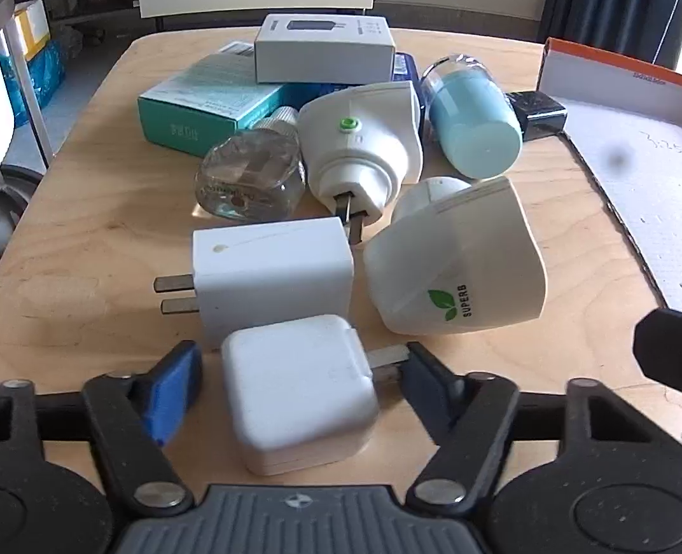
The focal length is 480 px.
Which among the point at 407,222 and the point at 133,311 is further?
the point at 133,311

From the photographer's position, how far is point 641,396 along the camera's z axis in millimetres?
155

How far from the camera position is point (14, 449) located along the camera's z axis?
61 millimetres

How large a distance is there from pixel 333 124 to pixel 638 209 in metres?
0.183

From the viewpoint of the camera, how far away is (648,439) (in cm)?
7.2

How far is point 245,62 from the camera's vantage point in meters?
0.257

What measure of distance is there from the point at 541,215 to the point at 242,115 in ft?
0.514

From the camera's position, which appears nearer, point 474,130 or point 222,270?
point 222,270

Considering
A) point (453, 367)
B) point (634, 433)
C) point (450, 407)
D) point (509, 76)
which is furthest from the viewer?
point (509, 76)

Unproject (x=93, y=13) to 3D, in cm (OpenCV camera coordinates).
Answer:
(-69.5, -74.5, 105.6)

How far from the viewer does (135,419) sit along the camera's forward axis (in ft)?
0.257

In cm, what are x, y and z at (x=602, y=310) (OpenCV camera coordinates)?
(11.4, 1.6, 18.4)

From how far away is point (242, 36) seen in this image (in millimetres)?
368

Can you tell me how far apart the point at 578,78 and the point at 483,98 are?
0.154 meters

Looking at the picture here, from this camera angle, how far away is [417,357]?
12.6 centimetres

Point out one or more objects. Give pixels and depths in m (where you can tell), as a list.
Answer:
- white plug adapter [273,278]: 0.139 m
- wooden table [82,256]: 0.185 m
- black charger [537,116]: 0.262 m
- light blue cylinder [473,119]: 0.213 m
- glass bottle [250,176]
- small rounded white charger [301,392]: 0.120 m

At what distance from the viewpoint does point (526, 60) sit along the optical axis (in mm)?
378

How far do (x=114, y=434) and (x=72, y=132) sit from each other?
0.250 metres
